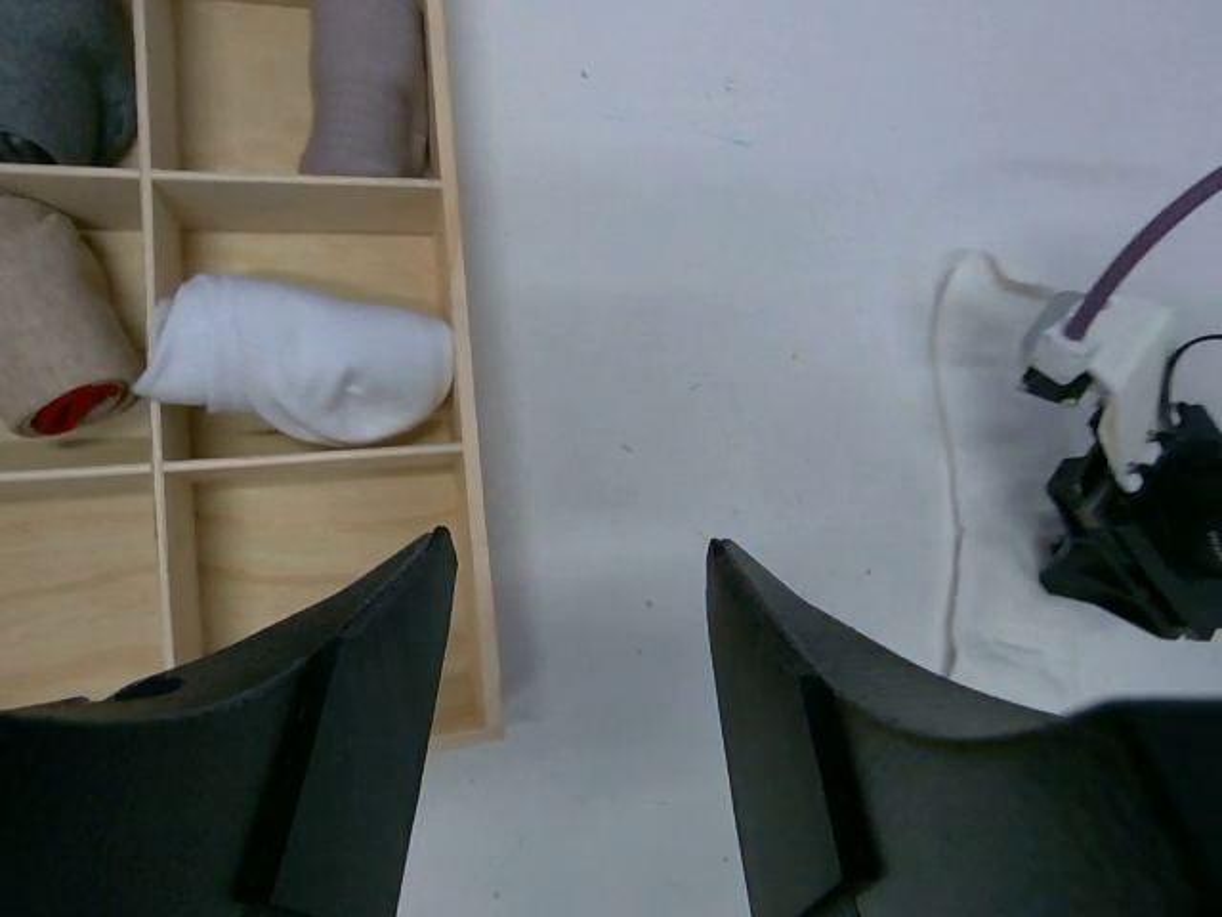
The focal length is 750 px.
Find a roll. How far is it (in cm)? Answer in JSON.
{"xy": [69, 363], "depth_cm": 25.6}
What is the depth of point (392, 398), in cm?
29.4
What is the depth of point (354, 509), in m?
0.321
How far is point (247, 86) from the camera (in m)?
0.330
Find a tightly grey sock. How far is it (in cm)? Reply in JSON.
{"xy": [65, 48], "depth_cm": 27.6}
